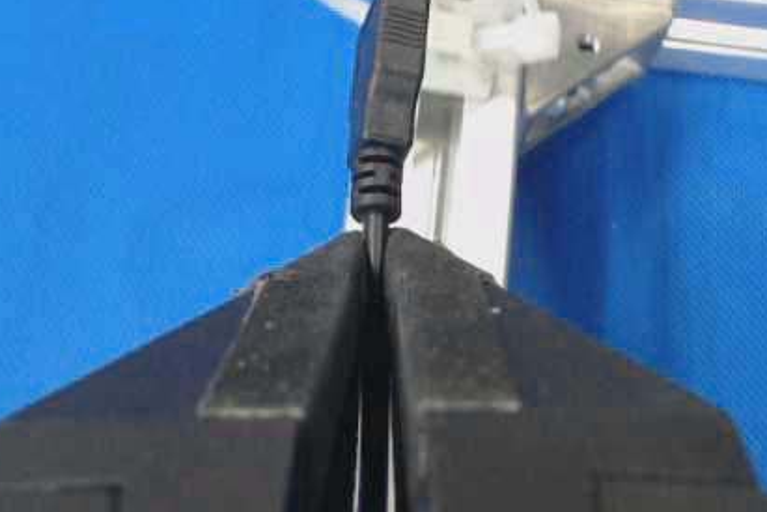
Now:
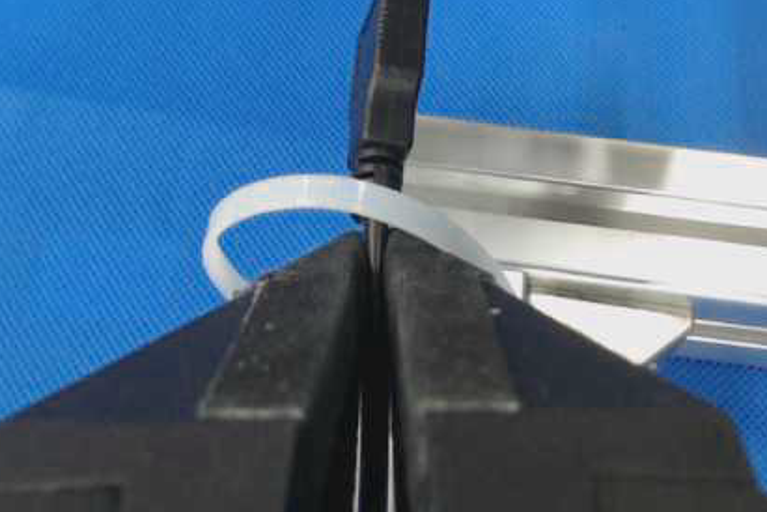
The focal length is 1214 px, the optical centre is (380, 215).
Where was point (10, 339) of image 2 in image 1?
[80, 52]
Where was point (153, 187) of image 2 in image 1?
out of view
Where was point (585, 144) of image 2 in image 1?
out of view
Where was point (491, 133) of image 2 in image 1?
out of view
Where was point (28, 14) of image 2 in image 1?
out of view
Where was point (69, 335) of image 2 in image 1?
[132, 50]
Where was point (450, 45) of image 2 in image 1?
out of view
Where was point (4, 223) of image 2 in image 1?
out of view
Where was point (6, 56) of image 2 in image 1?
out of view
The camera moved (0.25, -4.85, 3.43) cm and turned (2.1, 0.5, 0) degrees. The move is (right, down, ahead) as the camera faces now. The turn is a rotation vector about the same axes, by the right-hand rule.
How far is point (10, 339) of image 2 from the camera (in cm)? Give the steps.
Same point in image 1: (80, 52)
Lens distortion: small
Corrected for the turn = (80, 52) rotated by (-2.1, -0.5, 0) degrees = (70, 97)
Disparity in y = 97 - 339 = -242 px
Pixels from centre = 97 - 215 = -118 px
Depth = (focal length * move down - pixels from centre * move ahead) / disparity = (1214 * (-4.85) - (-118) * 3.43) / (-242) = (-5887.9 - (-404.74)) / (-242) = -5483.16 / (-242) = 22.7 cm
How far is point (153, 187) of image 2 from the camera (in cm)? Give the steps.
Same point in image 1: out of view, so can't triangulate
Depth ~ 24.4 cm
